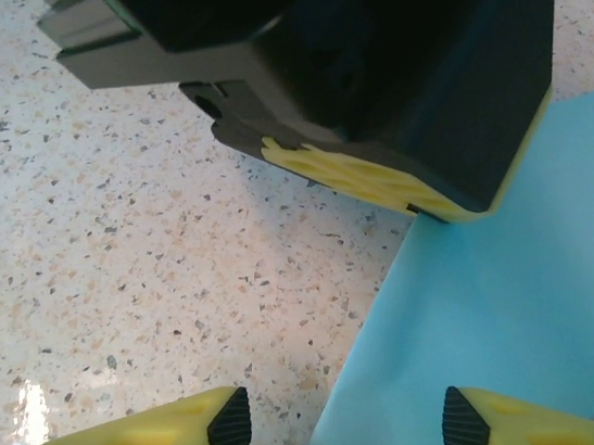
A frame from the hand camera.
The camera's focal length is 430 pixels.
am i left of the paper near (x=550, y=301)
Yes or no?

Yes.

